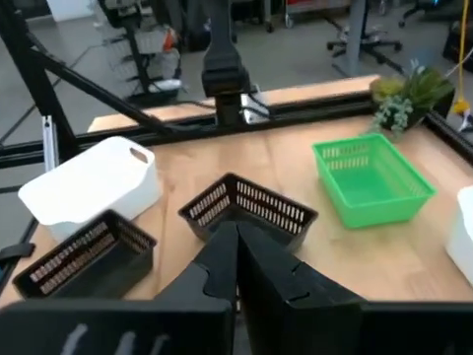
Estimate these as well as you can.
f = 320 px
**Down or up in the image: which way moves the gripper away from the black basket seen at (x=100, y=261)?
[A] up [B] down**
[A] up

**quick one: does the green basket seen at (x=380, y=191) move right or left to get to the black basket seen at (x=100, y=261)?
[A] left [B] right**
[A] left

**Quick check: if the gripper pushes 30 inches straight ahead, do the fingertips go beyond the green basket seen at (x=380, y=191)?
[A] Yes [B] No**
[A] Yes

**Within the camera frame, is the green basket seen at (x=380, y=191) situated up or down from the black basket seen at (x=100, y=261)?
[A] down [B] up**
[B] up

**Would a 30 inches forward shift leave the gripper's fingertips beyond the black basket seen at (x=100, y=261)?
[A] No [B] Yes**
[B] Yes

